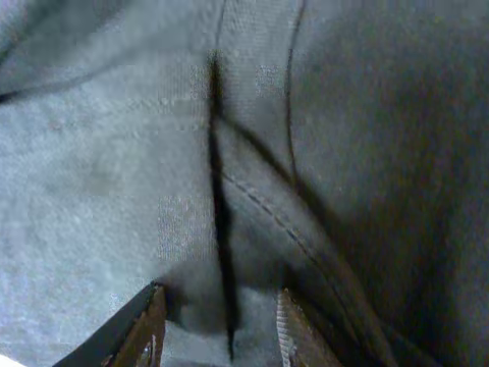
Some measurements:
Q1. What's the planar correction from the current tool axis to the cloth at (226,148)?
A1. Right 0.2 centimetres, then up 4.2 centimetres

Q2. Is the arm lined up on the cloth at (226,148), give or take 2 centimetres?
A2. No

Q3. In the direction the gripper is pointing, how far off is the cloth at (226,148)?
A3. 1.5 centimetres

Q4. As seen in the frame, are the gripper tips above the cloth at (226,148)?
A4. No

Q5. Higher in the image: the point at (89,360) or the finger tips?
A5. The finger tips

